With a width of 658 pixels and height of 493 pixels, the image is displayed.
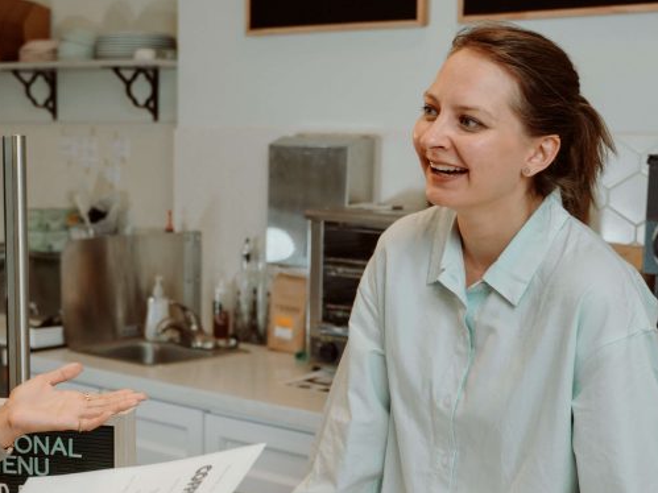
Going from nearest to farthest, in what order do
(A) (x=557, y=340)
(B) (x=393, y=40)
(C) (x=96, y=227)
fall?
1. (A) (x=557, y=340)
2. (B) (x=393, y=40)
3. (C) (x=96, y=227)

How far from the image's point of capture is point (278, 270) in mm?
3922

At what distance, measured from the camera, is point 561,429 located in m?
1.77

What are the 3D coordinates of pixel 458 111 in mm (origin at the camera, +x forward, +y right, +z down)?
(1871, 179, -188)

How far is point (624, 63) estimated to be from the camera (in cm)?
325

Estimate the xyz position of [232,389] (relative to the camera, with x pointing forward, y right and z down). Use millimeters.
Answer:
(3334, -247, 368)

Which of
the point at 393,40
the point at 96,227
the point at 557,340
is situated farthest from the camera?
the point at 96,227

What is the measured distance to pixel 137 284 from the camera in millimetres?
4037

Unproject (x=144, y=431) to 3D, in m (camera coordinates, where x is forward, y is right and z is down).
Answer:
(3.56, -0.51, 0.51)

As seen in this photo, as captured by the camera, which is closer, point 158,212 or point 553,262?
point 553,262

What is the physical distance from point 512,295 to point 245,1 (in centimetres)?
239

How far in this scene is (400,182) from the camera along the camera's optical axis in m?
3.69

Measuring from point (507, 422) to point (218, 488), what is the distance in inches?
24.0

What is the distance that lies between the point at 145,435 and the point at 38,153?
175cm

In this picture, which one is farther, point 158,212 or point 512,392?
point 158,212

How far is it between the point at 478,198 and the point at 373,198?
6.17 feet

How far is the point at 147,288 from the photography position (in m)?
4.06

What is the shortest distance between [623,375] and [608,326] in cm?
7

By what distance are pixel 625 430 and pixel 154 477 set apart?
2.22 ft

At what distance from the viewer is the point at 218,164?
13.6ft

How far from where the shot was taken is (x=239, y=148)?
13.4 ft

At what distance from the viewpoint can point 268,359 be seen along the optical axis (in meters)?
3.80

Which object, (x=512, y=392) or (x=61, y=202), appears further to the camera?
(x=61, y=202)
